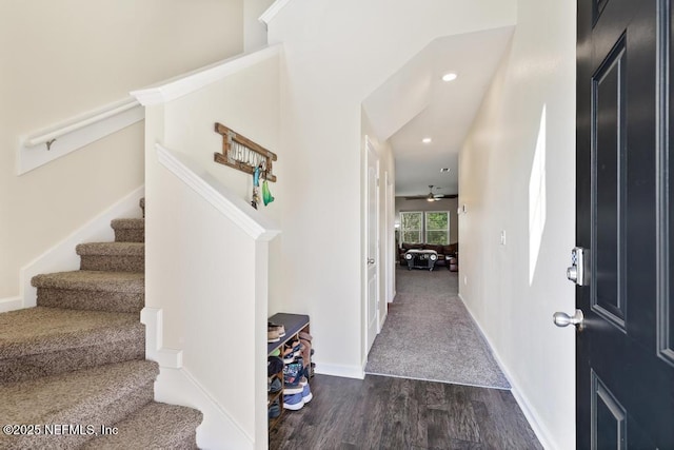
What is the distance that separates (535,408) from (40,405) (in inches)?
96.0

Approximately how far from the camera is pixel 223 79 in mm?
1988

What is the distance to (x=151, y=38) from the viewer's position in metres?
2.58

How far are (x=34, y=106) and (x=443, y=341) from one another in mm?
3868

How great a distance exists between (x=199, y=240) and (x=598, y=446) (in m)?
1.55

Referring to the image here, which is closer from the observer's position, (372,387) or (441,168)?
(372,387)

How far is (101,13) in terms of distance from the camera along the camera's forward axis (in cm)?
223

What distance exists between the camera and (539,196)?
1787 millimetres

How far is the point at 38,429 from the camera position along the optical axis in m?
1.03

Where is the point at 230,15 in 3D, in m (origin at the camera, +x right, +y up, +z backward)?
(-1.13, 2.22, -3.21)

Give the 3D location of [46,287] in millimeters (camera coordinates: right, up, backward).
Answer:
(-1742, -373, -1819)

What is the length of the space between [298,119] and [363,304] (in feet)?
5.57

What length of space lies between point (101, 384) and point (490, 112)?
3539 millimetres

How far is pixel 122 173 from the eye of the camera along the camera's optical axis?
248cm

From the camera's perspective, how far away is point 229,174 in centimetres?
207

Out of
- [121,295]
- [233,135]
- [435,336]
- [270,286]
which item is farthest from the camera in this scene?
[435,336]

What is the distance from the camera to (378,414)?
77.5 inches

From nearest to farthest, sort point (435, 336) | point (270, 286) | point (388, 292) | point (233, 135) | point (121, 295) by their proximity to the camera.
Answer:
point (121, 295)
point (233, 135)
point (270, 286)
point (435, 336)
point (388, 292)

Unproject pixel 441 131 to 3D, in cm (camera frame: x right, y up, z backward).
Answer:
(152, 136, -440)

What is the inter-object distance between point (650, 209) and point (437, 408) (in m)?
1.97

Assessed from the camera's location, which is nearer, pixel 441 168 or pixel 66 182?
pixel 66 182

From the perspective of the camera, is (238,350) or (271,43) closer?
(238,350)

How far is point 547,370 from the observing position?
1670 millimetres
